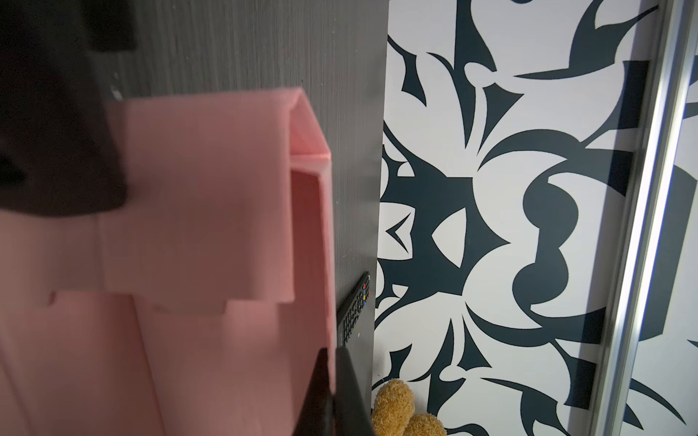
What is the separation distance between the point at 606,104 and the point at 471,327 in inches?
17.07

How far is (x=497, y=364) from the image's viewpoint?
0.509 meters

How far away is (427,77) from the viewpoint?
1.615 feet

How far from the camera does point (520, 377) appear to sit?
493 millimetres

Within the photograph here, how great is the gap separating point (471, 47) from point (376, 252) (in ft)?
1.351

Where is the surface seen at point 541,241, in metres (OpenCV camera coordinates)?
(0.386, 0.036, 0.451)

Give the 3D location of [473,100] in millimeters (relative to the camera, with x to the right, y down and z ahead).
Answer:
(268, -215, 468)

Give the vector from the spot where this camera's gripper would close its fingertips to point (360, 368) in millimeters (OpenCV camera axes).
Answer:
(56, 229, 399)

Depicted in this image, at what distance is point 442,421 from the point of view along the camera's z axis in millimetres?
572

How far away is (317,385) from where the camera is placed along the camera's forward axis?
0.073 metres

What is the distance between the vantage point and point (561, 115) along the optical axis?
41.9 centimetres

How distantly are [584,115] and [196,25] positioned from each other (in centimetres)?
56.7

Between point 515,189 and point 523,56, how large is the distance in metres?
0.218

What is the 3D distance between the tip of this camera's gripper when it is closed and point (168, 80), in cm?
15.1

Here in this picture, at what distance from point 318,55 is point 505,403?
69.2 centimetres

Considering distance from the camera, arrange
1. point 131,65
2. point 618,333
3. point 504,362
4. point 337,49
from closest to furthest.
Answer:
point 131,65 → point 337,49 → point 618,333 → point 504,362

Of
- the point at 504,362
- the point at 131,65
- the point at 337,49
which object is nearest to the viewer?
the point at 131,65

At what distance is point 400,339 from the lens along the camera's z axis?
58.7 centimetres

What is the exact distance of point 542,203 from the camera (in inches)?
17.48

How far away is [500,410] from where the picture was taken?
1.696 ft

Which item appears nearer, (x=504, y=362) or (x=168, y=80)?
(x=168, y=80)

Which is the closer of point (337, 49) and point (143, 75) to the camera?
point (143, 75)

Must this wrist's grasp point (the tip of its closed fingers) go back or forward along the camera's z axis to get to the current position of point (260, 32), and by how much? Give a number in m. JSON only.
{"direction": "forward", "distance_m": 0.089}

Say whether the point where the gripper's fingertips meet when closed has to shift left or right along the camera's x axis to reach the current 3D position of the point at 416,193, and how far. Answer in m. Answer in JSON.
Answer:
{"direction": "right", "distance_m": 0.181}

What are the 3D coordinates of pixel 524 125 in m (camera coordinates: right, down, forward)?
(0.347, -0.161, 0.441)

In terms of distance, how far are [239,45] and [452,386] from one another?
2.270 feet

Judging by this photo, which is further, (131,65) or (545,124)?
(545,124)
